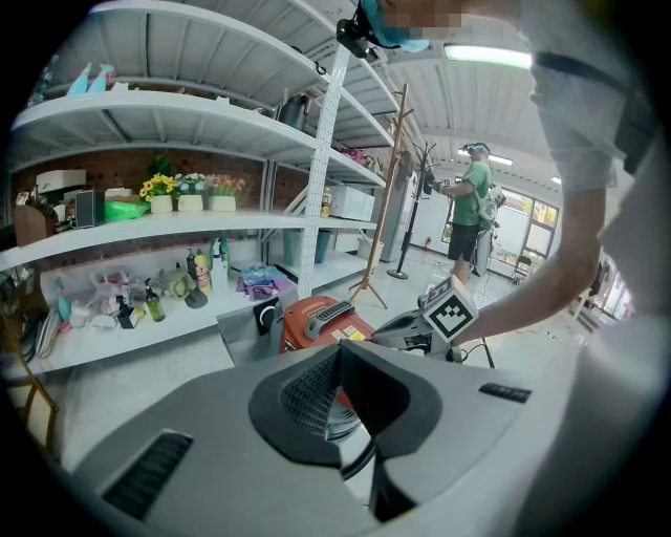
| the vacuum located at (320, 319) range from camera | 316 mm |
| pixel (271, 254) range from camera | 1382 mm |
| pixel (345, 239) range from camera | 2260 mm |
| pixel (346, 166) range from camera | 942 mm |
